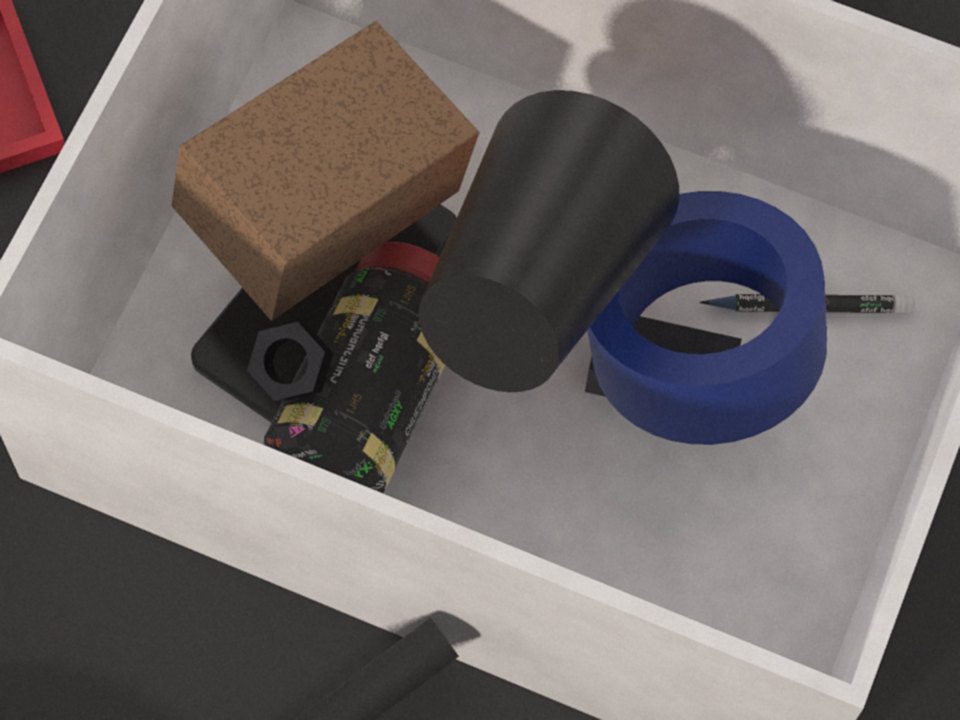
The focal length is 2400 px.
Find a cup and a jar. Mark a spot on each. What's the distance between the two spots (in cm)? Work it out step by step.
Cup: at (546, 237), depth: about 99.1 cm
Jar: at (366, 372), depth: about 109.8 cm
Gap across the image: about 9.7 cm
Depth gap = 109.8 - 99.1 = 10.7 cm
Straight-line distance = sqrt(gap across the image^2 + depth gap^2) = sqrt(9.7^2 + 10.7^2) = 14.4 cm
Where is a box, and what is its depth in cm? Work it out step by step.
Pixel: (322, 168)
Edges: (207, 245), (437, 86)
Apparent span = sqrt((437 - 207)^2 + (245 - 86)^2) = 280 px
True span: about 13.0 cm
Distance = focal length * true span / apparent span = 2400 * 13.0 / 280 = 111.4 cm
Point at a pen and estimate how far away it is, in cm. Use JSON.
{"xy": [832, 303], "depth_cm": 118.8}
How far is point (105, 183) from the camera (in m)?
1.084
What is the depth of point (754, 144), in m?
1.196
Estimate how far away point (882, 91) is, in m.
1.106
